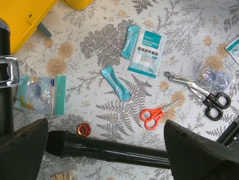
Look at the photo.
Q1. In the left-right direction, how far is the black flashlight @ (108, 150) from the fingers? I need it in inches. Number only. Count right as positive.
A1. +0.2

Q2. How far does the TCP still need to travel forward to reach the level of the black flashlight @ (108, 150)? I need it in inches. Number only.
A2. 2.8

